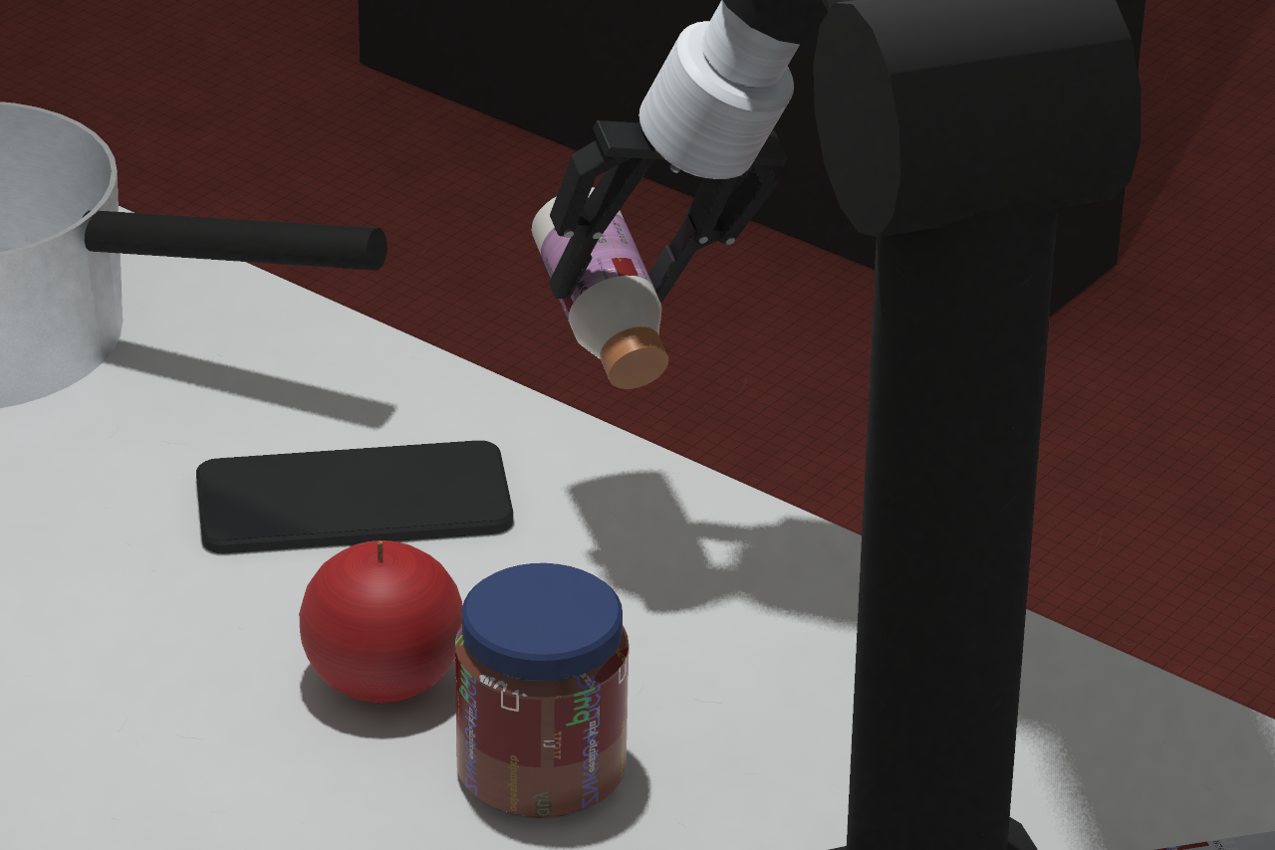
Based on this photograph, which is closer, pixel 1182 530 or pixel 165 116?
pixel 1182 530

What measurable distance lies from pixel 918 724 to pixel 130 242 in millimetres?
679

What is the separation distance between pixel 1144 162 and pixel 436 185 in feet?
2.267

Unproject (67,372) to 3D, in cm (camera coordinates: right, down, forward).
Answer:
(-30.4, -2.8, 194.6)

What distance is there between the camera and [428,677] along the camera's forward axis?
67.25 inches

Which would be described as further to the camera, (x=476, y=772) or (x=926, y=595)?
(x=476, y=772)

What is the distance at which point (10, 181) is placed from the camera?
2036mm

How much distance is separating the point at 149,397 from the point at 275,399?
6.7 centimetres

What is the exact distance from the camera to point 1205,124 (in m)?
3.633

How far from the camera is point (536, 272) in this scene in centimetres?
337.8

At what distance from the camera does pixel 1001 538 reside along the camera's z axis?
4.373 feet

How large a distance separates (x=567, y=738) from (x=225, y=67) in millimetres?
2153

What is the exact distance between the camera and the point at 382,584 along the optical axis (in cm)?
169.4

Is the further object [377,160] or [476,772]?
[377,160]

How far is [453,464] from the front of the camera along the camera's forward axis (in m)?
1.884

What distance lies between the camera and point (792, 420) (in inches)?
125.30

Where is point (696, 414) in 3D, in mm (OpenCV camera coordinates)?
(52, -9, 3187)
